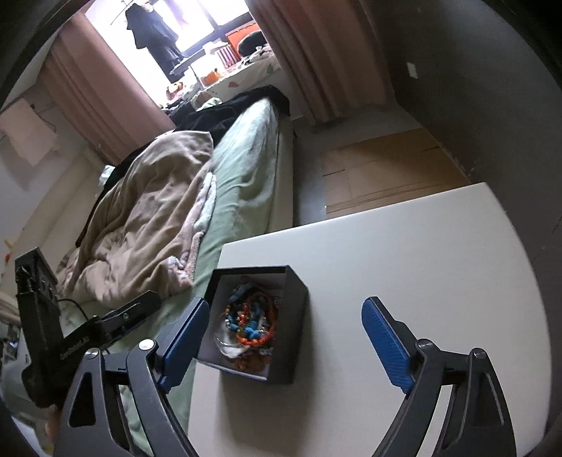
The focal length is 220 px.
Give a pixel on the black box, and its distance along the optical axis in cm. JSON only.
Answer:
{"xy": [297, 316], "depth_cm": 21.7}

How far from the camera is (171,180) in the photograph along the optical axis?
0.52 metres

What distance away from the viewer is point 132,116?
1.24 m

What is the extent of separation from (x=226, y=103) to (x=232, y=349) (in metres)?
1.16

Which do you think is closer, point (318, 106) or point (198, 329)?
point (198, 329)

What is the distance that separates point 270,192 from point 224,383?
554 millimetres

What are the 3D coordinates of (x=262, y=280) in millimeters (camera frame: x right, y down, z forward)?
(-24, 44, 245)

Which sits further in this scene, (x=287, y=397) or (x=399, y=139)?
(x=399, y=139)

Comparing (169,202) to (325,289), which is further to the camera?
(169,202)

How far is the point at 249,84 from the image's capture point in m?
1.24

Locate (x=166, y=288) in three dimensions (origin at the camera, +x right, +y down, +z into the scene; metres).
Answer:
(-0.218, 0.087, 0.354)

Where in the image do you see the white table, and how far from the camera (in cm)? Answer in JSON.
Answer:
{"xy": [421, 281], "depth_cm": 19.3}

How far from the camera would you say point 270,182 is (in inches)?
27.80

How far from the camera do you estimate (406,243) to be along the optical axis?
0.23m

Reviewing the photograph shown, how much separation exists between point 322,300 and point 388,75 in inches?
61.79

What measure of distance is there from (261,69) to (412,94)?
3.279ft

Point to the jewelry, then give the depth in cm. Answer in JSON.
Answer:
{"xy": [251, 322], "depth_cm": 21.7}

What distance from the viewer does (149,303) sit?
151 mm

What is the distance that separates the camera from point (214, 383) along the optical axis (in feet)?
0.73

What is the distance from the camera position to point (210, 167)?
594 mm
